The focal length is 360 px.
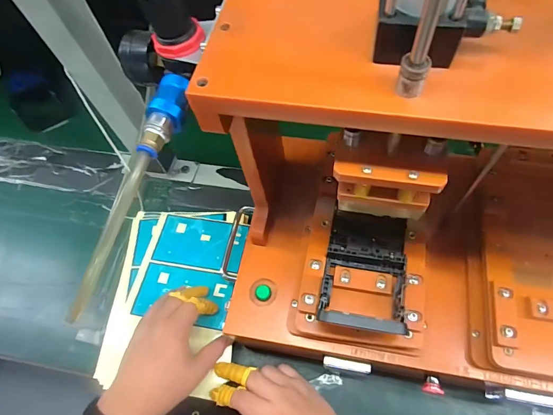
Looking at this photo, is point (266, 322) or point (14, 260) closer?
point (266, 322)

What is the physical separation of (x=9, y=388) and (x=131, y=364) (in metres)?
1.378

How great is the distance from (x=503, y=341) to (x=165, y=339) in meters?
0.325

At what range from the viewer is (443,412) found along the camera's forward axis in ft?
1.375

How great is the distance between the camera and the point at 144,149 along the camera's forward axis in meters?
0.248

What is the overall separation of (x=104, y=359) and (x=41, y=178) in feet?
1.149

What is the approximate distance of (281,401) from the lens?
390 mm

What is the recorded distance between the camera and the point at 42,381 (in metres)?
1.457

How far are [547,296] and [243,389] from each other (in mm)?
322

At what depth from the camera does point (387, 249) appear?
356mm

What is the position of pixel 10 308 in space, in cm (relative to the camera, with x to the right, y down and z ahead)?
(-38.2, 14.6, 54.8)

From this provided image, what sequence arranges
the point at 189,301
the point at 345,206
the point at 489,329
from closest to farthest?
the point at 345,206
the point at 489,329
the point at 189,301

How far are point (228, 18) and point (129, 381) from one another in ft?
1.128

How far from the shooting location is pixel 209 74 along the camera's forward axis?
21.8 cm

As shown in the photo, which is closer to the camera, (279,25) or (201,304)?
(279,25)

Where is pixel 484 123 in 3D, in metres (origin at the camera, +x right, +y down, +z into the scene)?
(0.122, -0.050, 0.205)

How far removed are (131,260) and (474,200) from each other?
44.7 cm

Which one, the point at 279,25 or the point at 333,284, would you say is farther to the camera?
the point at 333,284

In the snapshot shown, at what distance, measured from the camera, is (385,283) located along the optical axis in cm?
33.9

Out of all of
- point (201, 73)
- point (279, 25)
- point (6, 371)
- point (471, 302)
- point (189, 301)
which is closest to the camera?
point (201, 73)

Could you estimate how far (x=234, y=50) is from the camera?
22.7 centimetres

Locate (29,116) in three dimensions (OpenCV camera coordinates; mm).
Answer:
(-476, -176, 732)

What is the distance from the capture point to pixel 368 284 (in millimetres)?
343
